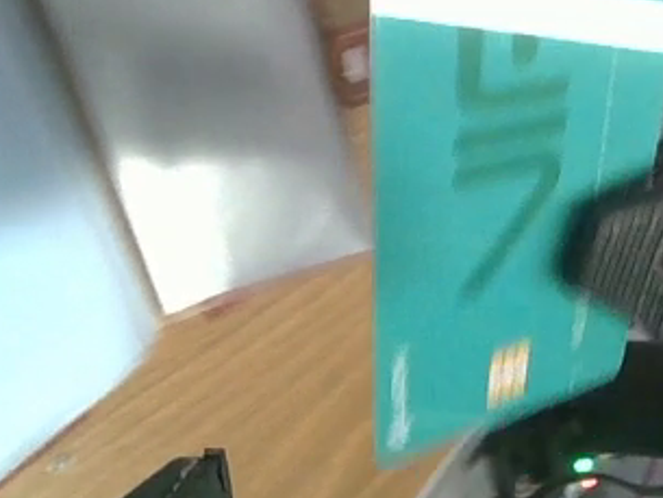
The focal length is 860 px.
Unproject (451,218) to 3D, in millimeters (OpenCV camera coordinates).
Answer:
(18, -5, 128)

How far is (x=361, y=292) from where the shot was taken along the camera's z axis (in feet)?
1.04

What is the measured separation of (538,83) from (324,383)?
0.632 feet

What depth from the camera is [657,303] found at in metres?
0.15

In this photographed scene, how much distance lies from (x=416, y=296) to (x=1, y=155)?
10.4 cm

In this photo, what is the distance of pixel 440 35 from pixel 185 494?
0.06m

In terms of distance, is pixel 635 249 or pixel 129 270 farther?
pixel 129 270

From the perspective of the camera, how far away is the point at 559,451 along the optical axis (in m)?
0.43

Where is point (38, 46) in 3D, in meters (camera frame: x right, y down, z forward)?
(-0.066, -0.046, 0.201)

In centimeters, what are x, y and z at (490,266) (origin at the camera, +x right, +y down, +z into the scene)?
(2.6, 0.3, 13.6)

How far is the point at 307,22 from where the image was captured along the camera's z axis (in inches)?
8.63

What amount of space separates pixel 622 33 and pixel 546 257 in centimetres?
3.9

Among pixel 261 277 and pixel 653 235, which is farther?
pixel 261 277

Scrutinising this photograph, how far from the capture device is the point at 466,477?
38.1 centimetres

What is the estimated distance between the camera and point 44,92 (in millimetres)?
200

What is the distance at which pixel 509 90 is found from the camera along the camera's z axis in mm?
120

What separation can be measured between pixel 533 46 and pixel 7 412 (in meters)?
0.14

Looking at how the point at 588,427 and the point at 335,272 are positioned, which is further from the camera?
the point at 588,427

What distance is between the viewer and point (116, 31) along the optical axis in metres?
0.21

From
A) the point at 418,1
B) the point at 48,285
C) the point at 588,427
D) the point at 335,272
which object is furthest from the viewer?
the point at 588,427

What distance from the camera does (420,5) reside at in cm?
10.9

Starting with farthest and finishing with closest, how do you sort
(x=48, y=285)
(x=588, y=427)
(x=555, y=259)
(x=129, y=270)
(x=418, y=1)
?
(x=588, y=427) → (x=129, y=270) → (x=48, y=285) → (x=555, y=259) → (x=418, y=1)

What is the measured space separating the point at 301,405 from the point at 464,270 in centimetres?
16.4
